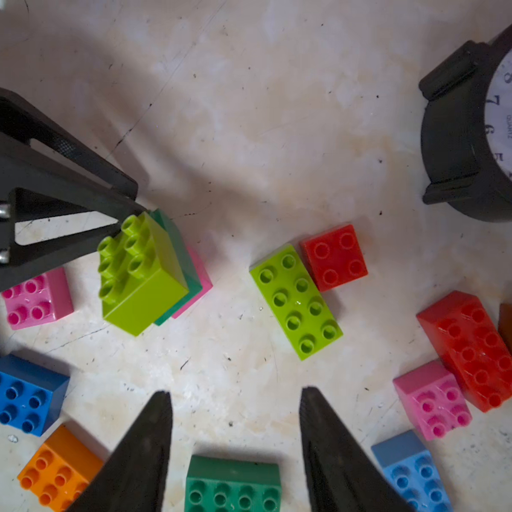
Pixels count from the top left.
In image coordinates where x increases rightward, what sign, negative or positive, does the horizontal displacement from the lime brick at (282, 278) to the orange brick at (60, 472) have?
negative
If I tell a helper to swap the red four-stud block at (333, 253) with the orange brick at (60, 472), in which direction would they carry the orange brick at (60, 472) across the image, left or right?
right
Relative to the red four-stud block at (333, 253), is steering to the left a move away from or toward it?
away from
Once the picture is rotated 180 degrees, which would have the smaller top-origin y pixel value, the red four-stud block at (333, 253) or the orange brick at (60, 472)?
the orange brick
